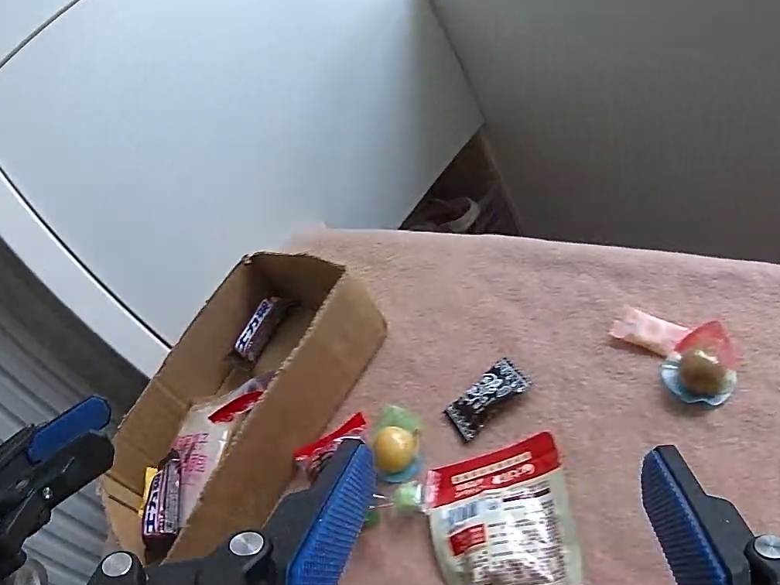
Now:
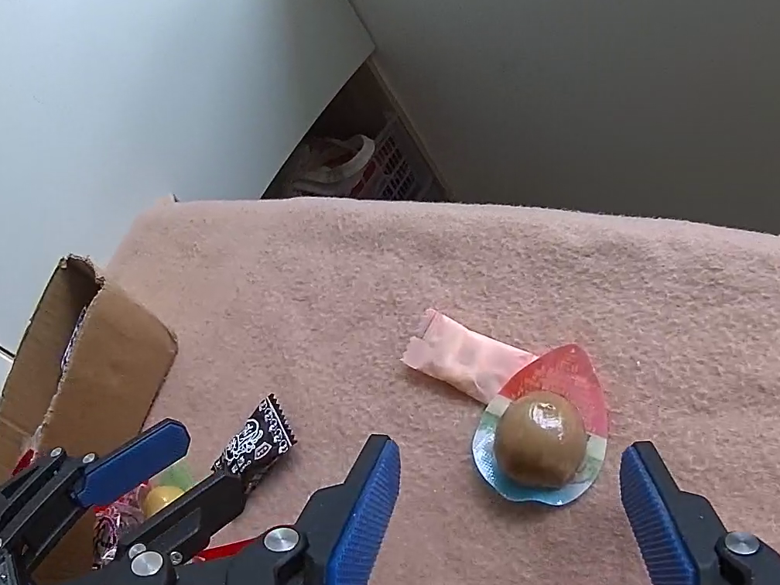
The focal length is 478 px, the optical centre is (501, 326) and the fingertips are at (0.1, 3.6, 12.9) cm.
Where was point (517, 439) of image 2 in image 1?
[694, 367]
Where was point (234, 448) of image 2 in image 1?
[475, 392]
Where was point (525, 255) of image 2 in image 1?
[678, 278]
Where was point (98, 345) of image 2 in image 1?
[337, 318]
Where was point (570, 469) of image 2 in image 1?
[719, 385]
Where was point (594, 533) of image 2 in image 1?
[735, 420]
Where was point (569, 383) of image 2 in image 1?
[713, 342]
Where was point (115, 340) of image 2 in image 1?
[349, 316]
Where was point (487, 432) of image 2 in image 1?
[671, 369]
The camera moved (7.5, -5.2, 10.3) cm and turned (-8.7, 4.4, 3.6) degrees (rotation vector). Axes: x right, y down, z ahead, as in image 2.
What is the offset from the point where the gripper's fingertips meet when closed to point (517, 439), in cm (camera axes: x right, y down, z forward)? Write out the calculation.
Same point in image 1: (694, 367)
Lens distortion: small
Without the rotation = (694, 367) rotated by (8.7, -4.4, -3.6) degrees = (652, 283)
Shift in y = 283 - 439 = -156 px
Pixels from centre = 283 - 326 = -43 px
Depth = (focal length × move down - pixels from centre × move ahead) / shift = (478 × (-5.2) - (-43) × 10.3) / (-156) = (-2485.6 - (-442.9)) / (-156) = -2042.7 / (-156) = 13.1 cm
Right of the camera = (x - centre x) × depth / focal length = (517 - 501) × 13.1 / 478 = 0.4 cm
Down from the camera = (y - centre y) × depth / focal length = (439 - 326) × 13.1 / 478 = 3.1 cm
From the fingertips = (right, down, depth) - fingertips = (0.4, 3.1, 13.1) - (0.1, 3.6, 12.9) = (0.3, -0.5, 0.2) cm
Between the fingers? yes
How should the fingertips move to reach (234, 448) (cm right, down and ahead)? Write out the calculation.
Same point in image 1: (475, 392)
Lens distortion: too large to triangulate
Estimated depth ≈ 16.9 cm
Right of the camera ≈ -10.9 cm
Down from the camera ≈ 5.0 cm
From the fingertips = (right, down, depth) - fingertips = (-10.9, 5.0, 16.9) - (0.1, 3.6, 12.9) = (-11.0, 1.4, 4.0) cm
Between the fingers? no
